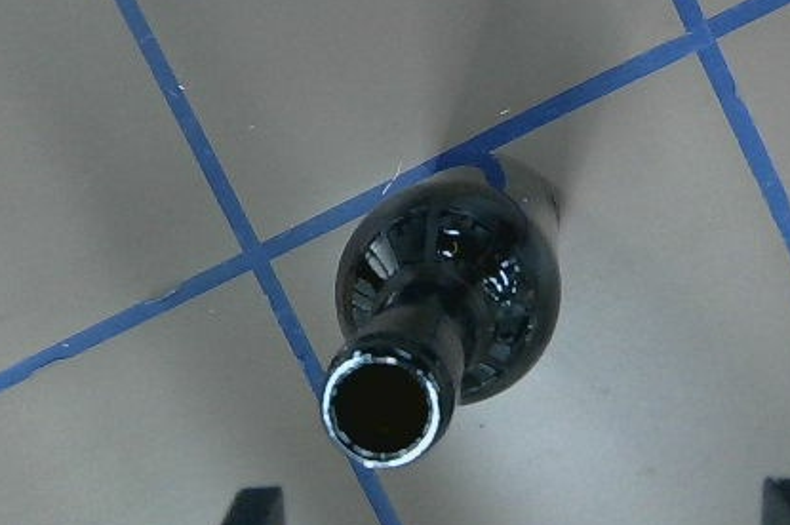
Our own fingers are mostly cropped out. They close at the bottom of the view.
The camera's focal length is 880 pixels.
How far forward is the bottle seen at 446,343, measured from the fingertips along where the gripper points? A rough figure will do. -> 4 cm.
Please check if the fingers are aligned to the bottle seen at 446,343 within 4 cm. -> Yep.
